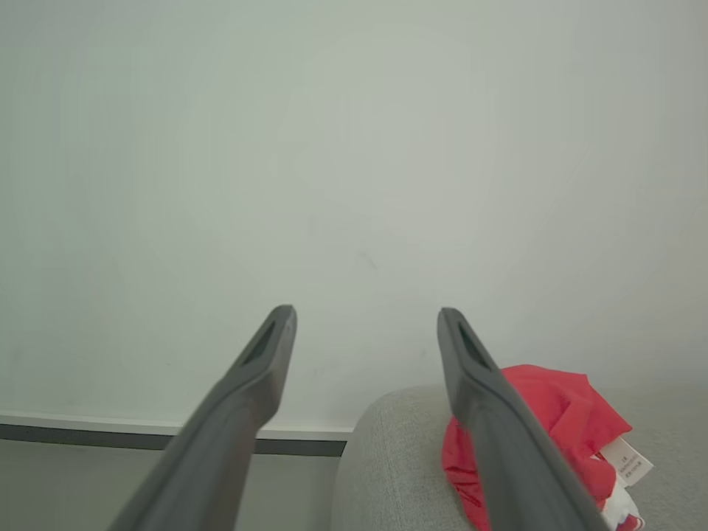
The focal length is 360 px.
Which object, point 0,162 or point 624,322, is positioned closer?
point 0,162

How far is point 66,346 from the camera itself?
66.3 centimetres

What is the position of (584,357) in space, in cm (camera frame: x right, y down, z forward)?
(48.7, 19.3, 71.9)

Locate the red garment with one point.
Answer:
(555, 431)

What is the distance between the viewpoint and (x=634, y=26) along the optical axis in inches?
21.86

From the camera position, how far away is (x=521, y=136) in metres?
0.60

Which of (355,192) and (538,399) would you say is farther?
(355,192)

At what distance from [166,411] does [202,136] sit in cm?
52.6

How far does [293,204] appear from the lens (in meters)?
0.62

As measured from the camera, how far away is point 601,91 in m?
0.58

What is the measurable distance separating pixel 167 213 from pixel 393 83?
16.55 inches

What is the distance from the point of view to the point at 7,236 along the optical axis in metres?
0.61

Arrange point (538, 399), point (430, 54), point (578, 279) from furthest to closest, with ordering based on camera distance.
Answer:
point (578, 279), point (430, 54), point (538, 399)

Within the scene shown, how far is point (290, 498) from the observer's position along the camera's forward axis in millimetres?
643

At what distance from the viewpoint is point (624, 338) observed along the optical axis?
709 mm

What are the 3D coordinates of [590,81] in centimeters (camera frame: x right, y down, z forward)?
(38.3, -30.0, 57.9)

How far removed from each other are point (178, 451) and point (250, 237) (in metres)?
0.59

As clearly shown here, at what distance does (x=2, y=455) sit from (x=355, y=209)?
820mm
